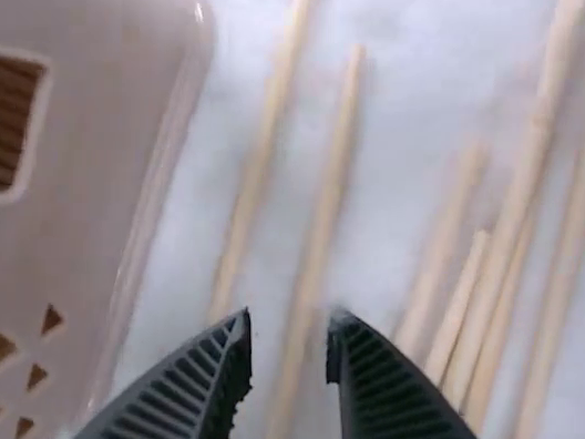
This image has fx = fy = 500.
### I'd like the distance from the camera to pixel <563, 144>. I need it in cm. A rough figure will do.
around 13 cm

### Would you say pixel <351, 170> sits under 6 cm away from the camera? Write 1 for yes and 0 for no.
0

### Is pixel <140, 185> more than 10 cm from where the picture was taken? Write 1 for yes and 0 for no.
1

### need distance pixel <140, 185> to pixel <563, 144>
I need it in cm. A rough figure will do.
around 12 cm

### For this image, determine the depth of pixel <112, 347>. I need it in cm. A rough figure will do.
around 16 cm

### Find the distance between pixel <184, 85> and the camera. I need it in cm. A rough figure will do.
around 15 cm

